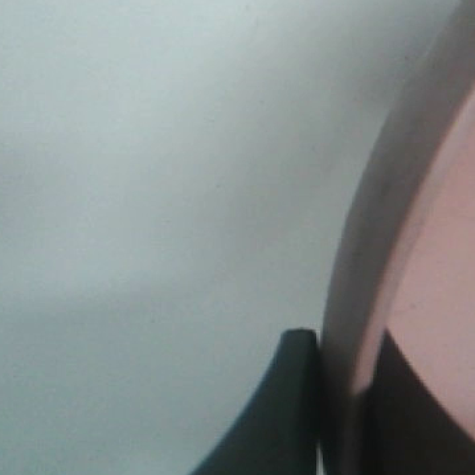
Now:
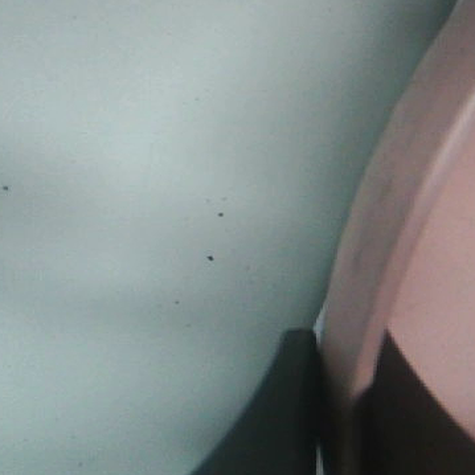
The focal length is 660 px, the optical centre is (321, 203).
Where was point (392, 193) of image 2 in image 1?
moved
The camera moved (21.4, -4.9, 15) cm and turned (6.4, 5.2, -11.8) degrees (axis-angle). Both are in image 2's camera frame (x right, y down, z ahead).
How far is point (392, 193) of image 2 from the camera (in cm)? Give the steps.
Match in image 1: it moved, so can't triangulate
Depth ≈ 9.2 cm
